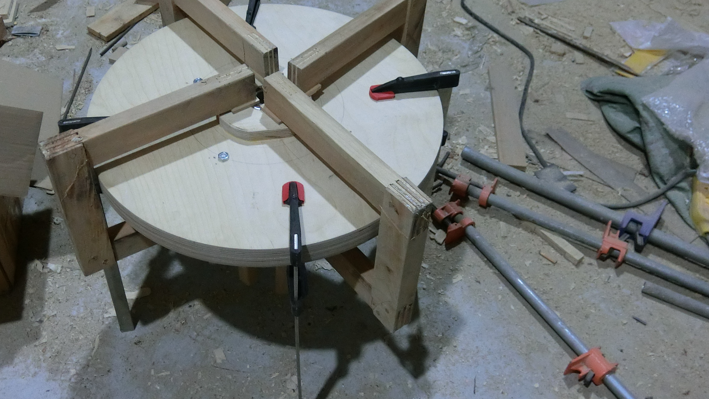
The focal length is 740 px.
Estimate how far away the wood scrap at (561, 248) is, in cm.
141.7
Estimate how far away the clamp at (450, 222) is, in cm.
143.5
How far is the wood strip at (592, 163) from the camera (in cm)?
157.3
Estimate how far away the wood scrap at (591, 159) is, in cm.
157.3
